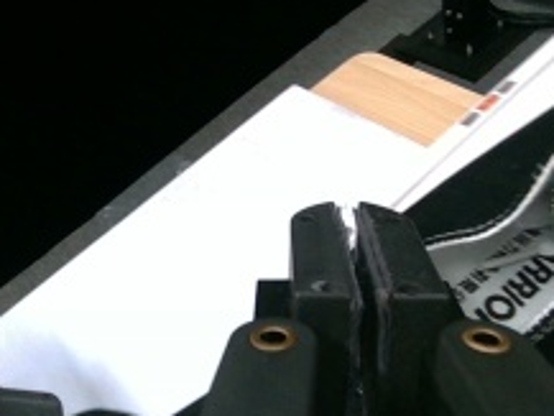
Relative to the camera, the point at (26, 233) sits at a depth of 113.6 cm.
Relative to the camera, the point at (463, 126) sits at a depth of 25.0 cm.
Relative to the camera, the point at (6, 287) sits at a depth of 116.5 cm.
Relative to the camera, the point at (42, 230) sits at a depth of 115.8 cm.
Relative to the camera, the point at (59, 363) sits at a depth of 45.3 cm.
